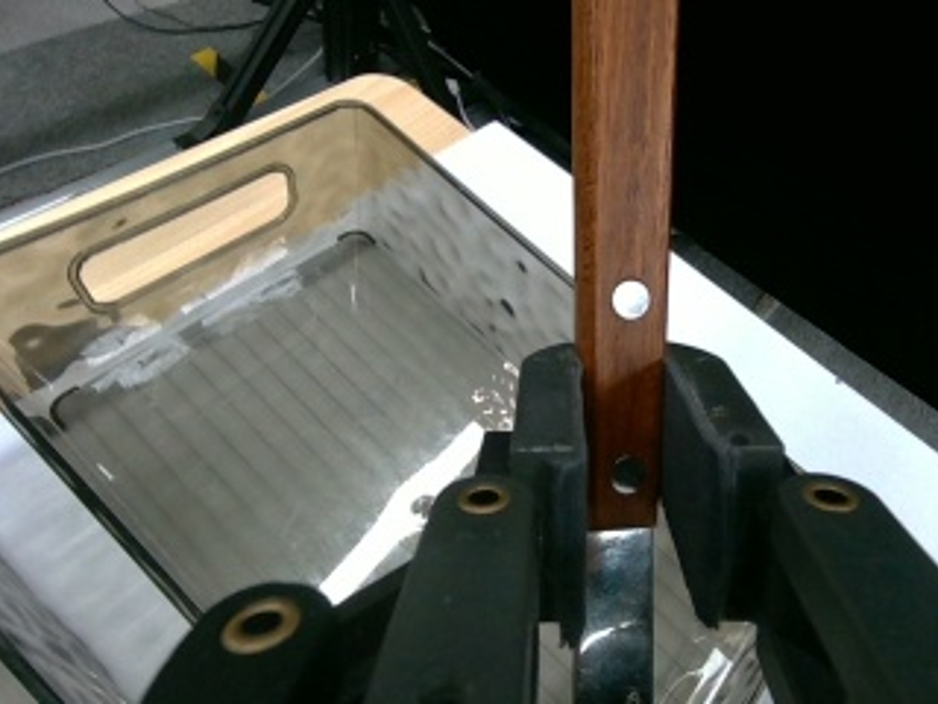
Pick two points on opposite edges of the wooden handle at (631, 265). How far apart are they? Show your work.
True span: about 1.2 cm
Edges: (575, 265), (666, 265)
Span in the image = 666 - 575 = 91 px
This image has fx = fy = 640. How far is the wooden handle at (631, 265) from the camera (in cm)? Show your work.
Distance from the camera = focal length * true span / span in the image = 640 * 1.2 / 91 = 8.4 cm
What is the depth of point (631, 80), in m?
0.080
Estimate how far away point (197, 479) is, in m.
0.236
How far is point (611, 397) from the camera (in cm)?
9.1
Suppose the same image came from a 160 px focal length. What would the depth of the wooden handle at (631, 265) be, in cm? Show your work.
Distance from the camera = focal length * true span / span in the image = 160 * 1.2 / 91 = 2.1 cm
